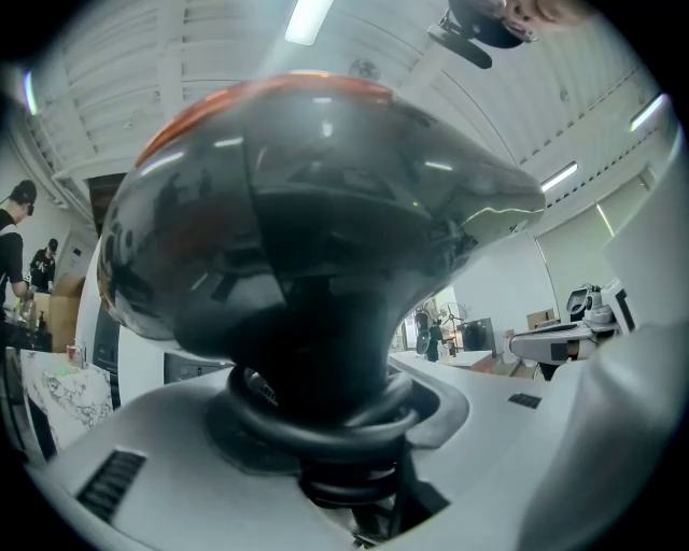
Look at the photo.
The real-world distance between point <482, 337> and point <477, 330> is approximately 0.2 meters.
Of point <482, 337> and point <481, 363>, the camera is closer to point <481, 363>.
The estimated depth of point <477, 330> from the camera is 3.0 meters.
